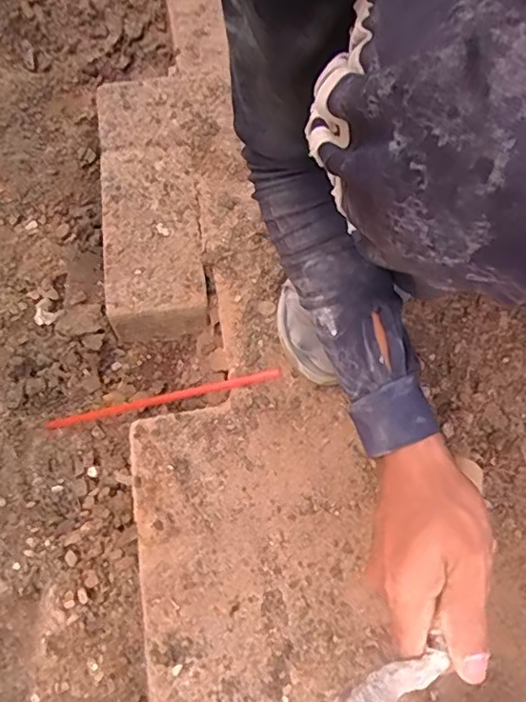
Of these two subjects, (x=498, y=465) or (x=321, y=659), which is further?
(x=498, y=465)

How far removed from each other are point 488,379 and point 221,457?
0.864ft

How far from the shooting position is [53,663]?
0.502 m

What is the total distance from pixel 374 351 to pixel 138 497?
0.858 feet

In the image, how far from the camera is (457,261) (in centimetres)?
17.5

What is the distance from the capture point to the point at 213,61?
0.680 metres

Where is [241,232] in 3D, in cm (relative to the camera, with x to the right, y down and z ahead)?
(-2.3, -12.7, 58.6)

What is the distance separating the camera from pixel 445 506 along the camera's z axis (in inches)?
12.49

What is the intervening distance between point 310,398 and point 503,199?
1.260ft

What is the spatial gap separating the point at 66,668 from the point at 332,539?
267mm

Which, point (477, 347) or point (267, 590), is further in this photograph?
point (477, 347)

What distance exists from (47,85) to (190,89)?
0.241 metres

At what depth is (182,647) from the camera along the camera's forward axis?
441mm

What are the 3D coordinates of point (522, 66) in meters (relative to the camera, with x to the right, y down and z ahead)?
(0.063, -0.069, 0.133)

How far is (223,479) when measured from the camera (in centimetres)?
49.2

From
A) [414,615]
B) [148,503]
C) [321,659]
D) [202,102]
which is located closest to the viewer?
[414,615]

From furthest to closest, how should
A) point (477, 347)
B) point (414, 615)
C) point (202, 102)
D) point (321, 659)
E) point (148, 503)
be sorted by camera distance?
point (202, 102), point (477, 347), point (148, 503), point (321, 659), point (414, 615)

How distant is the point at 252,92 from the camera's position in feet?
1.043

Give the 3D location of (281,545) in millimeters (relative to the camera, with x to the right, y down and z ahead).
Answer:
(16, 164, 473)

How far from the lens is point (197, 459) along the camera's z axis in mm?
497

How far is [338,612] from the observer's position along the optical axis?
0.454 metres

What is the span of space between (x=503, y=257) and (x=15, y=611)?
1.771ft

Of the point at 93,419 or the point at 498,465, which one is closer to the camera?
the point at 498,465
